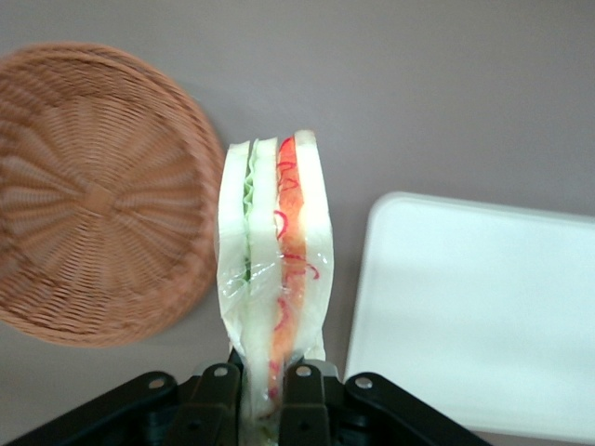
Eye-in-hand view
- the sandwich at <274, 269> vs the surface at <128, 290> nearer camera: the sandwich at <274, 269>
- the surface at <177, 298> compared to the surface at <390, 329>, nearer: the surface at <177, 298>
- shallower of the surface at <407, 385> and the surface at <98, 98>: the surface at <98, 98>
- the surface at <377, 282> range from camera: 41.8 centimetres
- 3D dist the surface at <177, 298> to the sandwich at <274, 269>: 26.0 centimetres
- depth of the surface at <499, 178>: 41.1 centimetres
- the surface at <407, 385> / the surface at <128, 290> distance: 34.4 centimetres
